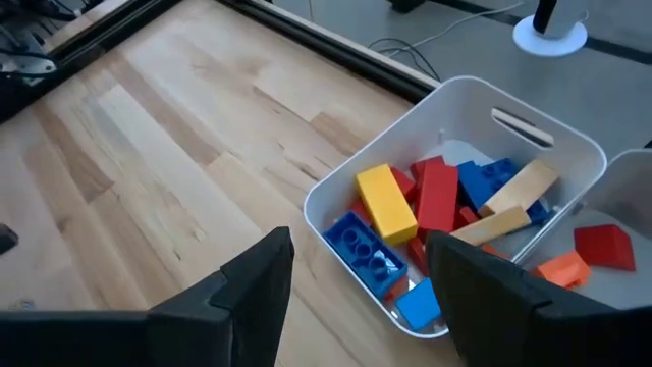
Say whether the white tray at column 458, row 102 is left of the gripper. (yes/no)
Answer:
No
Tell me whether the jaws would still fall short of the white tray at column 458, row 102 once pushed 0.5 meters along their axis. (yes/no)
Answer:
No
